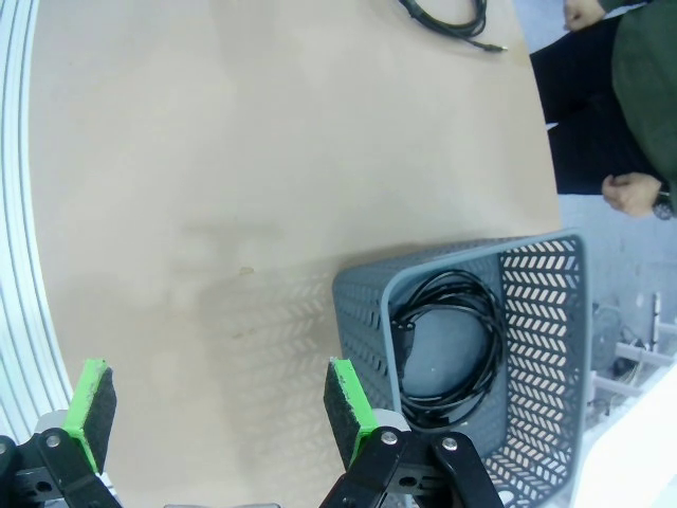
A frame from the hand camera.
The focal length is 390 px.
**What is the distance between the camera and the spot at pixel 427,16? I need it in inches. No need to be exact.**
Roughly 13 in.

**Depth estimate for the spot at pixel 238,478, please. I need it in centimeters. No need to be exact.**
Its depth is about 33 cm.

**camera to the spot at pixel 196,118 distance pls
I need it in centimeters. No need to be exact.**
Roughly 29 cm from the viewpoint.

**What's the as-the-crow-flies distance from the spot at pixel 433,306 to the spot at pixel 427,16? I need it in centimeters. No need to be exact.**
Best guess: 28 cm.

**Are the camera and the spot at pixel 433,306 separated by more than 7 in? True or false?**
true

